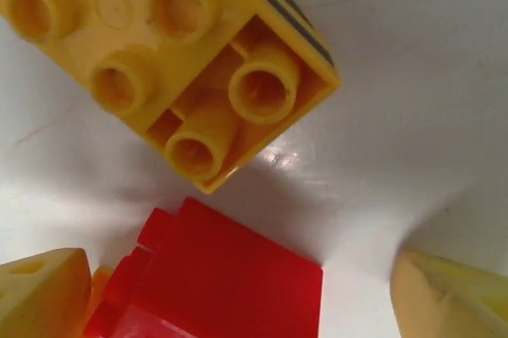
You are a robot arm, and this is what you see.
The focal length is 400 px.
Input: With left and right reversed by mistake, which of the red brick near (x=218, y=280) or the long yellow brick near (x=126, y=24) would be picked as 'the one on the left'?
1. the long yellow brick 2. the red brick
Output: 2
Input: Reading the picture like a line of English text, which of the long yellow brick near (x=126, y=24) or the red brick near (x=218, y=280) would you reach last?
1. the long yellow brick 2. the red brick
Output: 2
